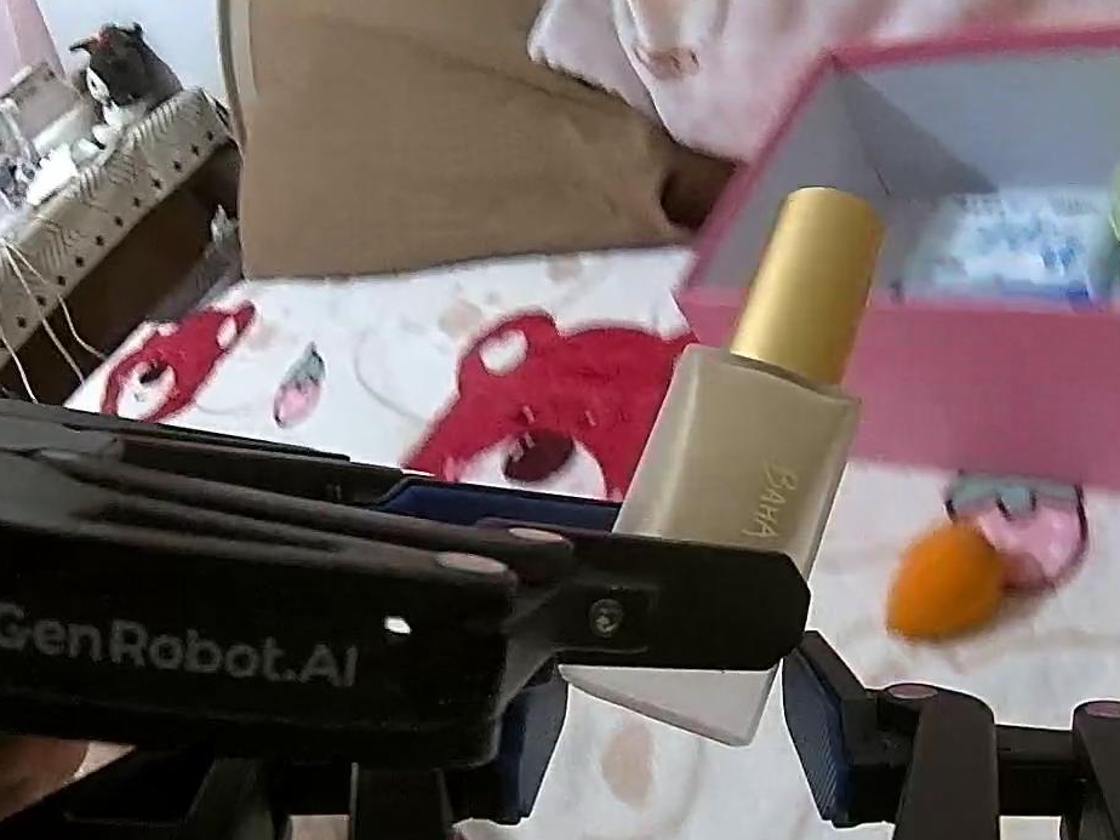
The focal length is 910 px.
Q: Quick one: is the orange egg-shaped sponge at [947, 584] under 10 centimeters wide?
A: Yes.
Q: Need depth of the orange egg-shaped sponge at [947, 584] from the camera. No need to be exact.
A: 33 centimeters.
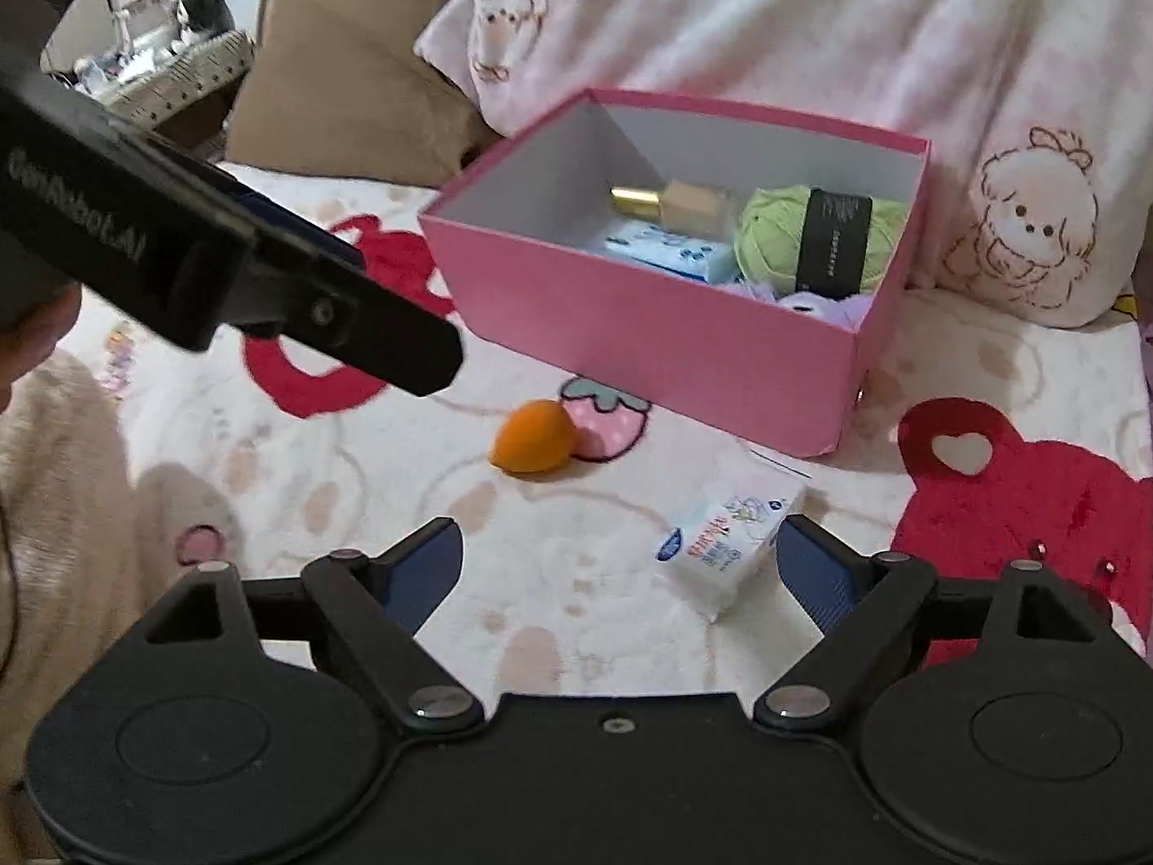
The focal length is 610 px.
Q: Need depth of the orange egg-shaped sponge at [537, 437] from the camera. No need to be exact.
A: 34 centimeters.
